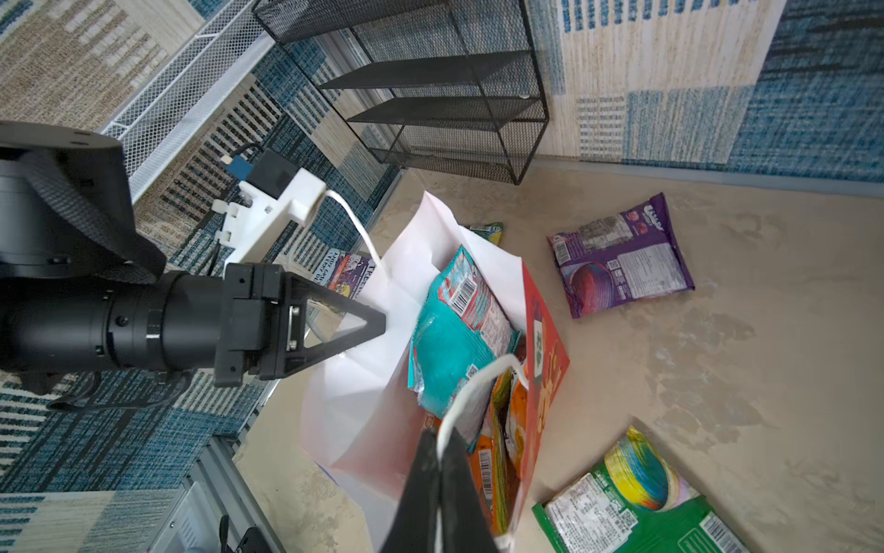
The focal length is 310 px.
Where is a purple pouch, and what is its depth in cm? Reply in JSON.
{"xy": [618, 260], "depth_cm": 40.6}
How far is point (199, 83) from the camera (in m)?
0.452
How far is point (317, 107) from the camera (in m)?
0.636
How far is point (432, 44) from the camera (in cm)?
52.2
